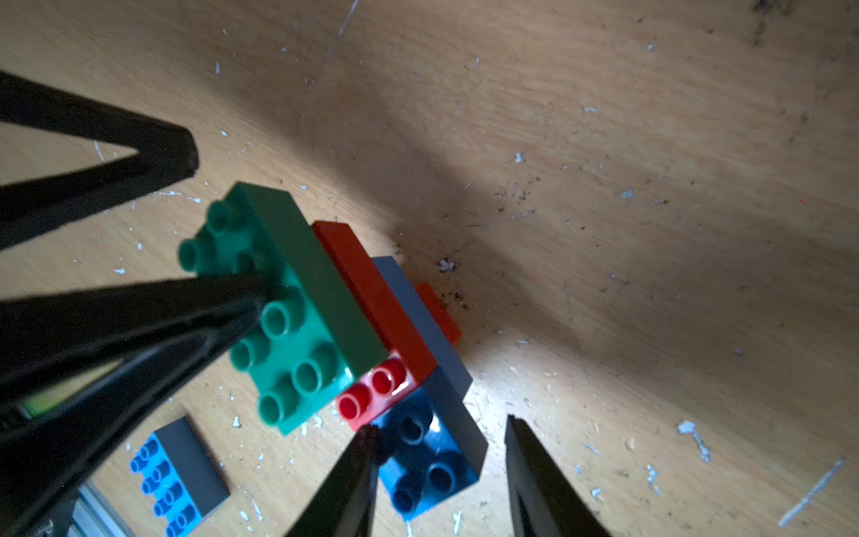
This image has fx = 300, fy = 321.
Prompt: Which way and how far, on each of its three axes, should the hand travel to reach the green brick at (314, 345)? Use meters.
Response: 0.034 m to the left; 0.032 m up; 0.003 m forward

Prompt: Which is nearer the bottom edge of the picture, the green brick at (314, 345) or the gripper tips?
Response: the gripper tips

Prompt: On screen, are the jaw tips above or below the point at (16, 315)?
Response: below

